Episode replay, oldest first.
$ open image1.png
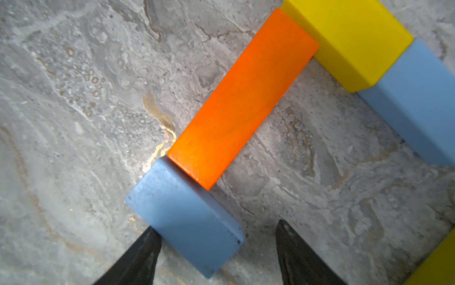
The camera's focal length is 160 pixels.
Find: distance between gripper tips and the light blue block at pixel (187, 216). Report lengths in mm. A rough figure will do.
26 mm
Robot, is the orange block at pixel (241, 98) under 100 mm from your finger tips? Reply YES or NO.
YES
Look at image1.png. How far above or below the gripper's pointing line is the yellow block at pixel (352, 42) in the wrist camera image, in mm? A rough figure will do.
93 mm up
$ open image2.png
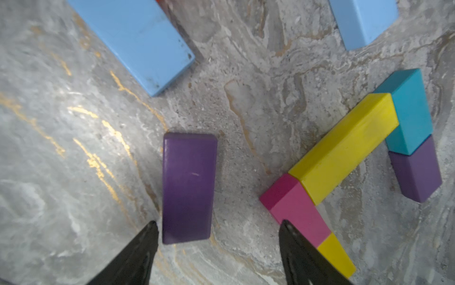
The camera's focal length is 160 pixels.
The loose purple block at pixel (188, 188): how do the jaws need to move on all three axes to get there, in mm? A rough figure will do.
20 mm to the left, 23 mm up, 9 mm forward
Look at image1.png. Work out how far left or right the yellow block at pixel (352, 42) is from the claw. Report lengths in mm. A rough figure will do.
64 mm to the right
